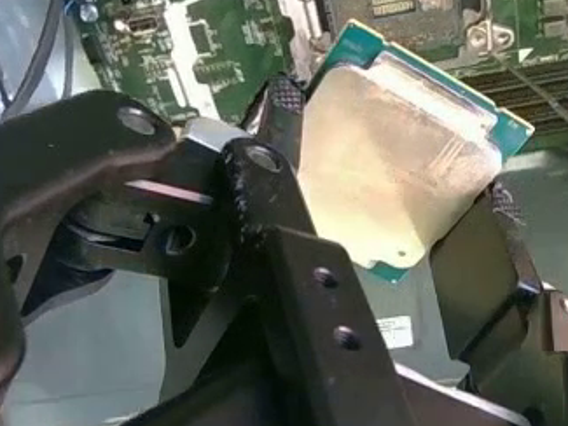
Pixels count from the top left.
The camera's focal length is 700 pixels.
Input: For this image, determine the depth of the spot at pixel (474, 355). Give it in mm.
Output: 124 millimetres
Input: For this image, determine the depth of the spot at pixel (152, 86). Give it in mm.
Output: 337 millimetres
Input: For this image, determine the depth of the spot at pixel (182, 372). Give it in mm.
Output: 101 millimetres
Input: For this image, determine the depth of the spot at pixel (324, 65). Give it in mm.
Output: 134 millimetres
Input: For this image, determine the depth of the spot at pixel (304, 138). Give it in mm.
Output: 140 millimetres
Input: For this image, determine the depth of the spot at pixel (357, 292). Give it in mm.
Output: 87 millimetres
